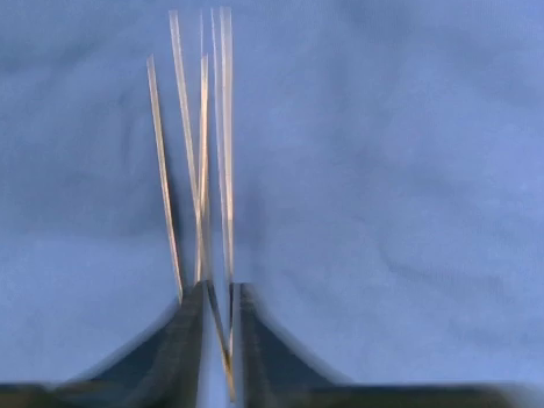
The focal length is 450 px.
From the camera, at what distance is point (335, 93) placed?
6.07 inches

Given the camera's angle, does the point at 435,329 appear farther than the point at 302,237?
Yes

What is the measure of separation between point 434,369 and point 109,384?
19.2cm

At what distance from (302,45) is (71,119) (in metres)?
0.079

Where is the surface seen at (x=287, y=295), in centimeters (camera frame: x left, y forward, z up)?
(-0.6, 19.1, -3.9)

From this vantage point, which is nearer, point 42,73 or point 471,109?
point 42,73

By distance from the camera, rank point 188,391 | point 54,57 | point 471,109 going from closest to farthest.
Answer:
point 188,391
point 54,57
point 471,109

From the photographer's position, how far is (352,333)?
0.205 m

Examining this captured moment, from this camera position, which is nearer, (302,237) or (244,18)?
(244,18)

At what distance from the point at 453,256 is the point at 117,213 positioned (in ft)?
0.449

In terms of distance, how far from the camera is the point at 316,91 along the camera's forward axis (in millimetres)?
153

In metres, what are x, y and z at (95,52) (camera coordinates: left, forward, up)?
(0.055, 0.138, 0.047)

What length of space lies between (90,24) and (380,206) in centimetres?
11.9

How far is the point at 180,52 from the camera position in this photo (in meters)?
0.142

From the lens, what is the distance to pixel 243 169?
0.534 feet

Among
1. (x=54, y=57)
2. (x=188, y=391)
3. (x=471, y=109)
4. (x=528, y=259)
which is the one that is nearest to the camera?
(x=188, y=391)

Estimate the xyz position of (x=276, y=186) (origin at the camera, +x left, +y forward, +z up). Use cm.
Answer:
(-0.1, 16.7, 0.6)

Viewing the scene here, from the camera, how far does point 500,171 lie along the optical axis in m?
0.176

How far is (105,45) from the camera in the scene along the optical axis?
0.452 ft

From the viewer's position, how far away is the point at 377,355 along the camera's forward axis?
21.4 cm

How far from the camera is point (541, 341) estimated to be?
223mm

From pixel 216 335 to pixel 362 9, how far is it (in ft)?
0.440

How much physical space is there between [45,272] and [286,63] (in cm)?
11.9
